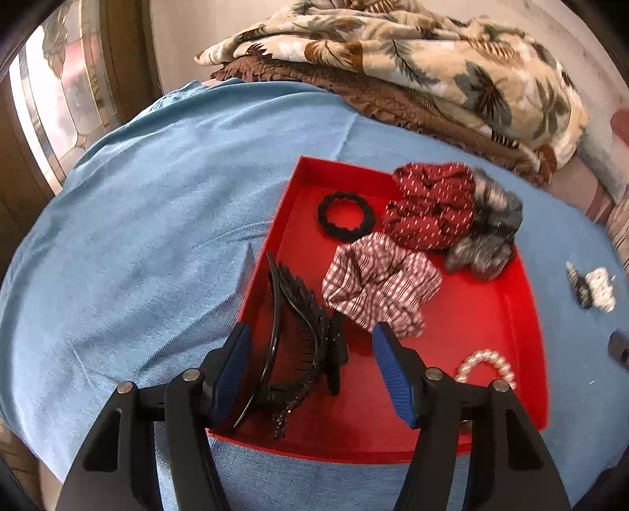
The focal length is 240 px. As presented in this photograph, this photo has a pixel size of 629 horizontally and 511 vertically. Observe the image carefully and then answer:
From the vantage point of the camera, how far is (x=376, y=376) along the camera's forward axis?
5.61 inches

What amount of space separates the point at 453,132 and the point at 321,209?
1.218 ft

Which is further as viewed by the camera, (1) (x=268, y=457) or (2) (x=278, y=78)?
(2) (x=278, y=78)

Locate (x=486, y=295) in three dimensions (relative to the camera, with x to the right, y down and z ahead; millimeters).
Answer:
(166, 30, 186)

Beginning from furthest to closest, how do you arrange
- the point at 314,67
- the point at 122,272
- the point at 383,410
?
the point at 314,67, the point at 122,272, the point at 383,410

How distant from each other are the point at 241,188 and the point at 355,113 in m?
0.29

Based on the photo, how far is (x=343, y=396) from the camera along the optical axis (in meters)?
0.13

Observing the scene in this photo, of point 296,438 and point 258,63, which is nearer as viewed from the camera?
point 296,438

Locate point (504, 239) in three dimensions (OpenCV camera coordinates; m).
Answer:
(0.186, -0.024, 0.179)

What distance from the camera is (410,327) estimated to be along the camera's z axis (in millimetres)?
132

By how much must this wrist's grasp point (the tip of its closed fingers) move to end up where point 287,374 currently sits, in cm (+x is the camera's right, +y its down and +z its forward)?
(-1.5, 3.4, 0.7)

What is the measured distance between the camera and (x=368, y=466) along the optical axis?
107 mm

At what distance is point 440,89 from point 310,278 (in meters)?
0.41

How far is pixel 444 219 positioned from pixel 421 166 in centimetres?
5.7

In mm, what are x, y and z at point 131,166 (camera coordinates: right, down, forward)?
(-267, -144, 260)

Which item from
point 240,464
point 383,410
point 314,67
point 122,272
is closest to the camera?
point 240,464

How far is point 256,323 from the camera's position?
0.499 ft

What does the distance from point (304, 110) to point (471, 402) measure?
0.45m

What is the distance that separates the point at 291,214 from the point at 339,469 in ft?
0.67

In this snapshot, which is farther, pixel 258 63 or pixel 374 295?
pixel 258 63

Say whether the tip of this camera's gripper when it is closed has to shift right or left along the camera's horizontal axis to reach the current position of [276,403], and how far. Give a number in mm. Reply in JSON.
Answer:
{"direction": "left", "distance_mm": 18}

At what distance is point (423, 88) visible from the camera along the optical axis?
0.32 metres

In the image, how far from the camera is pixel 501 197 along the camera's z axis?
17.0cm

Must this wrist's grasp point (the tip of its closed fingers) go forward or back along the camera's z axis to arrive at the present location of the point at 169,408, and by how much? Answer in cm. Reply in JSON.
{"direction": "back", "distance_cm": 7.7}

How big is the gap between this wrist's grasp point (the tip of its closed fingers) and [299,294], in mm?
19

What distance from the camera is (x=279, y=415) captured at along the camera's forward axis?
10.4cm

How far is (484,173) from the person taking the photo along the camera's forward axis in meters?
0.17
